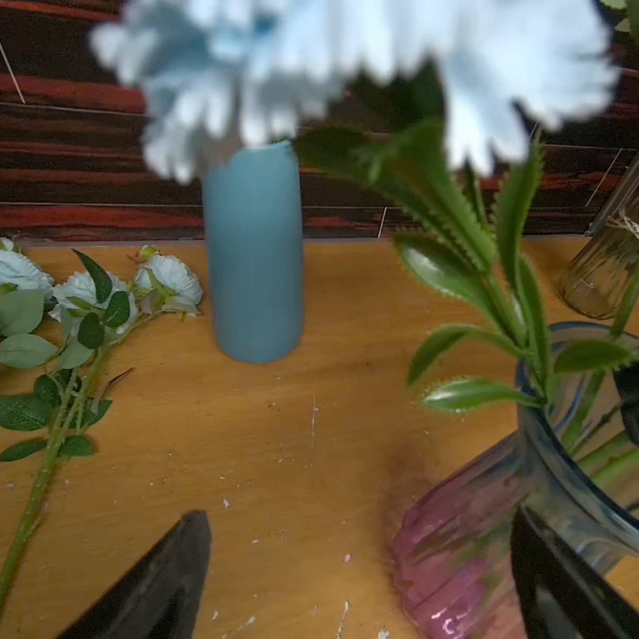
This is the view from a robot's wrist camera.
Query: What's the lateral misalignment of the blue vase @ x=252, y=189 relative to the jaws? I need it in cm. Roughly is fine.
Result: left 8
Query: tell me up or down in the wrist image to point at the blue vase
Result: up
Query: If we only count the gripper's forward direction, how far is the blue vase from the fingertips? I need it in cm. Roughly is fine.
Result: 22
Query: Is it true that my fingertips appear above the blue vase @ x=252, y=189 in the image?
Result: no
